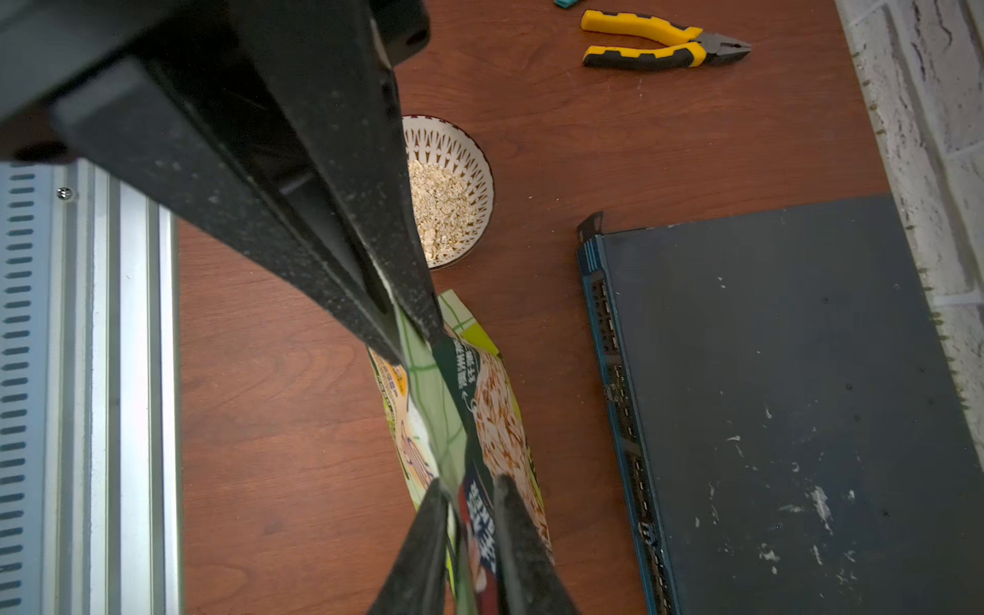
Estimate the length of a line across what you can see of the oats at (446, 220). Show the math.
Real size ≈ 7.8 cm
Edges: (433, 165), (455, 256)
Size in the image = √((455 - 433)² + (256 - 165)²) = 94 px
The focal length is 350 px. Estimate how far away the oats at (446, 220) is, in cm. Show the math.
Distance from the camera = focal length · real size / size in the image = 350 · 7.8 / 94 = 29.0 cm
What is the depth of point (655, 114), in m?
0.355
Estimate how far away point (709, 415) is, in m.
0.270
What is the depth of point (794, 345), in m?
0.286
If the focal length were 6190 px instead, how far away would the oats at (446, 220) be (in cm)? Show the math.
Distance from the camera = focal length · real size / size in the image = 6190 · 7.8 / 94 = 513.6 cm
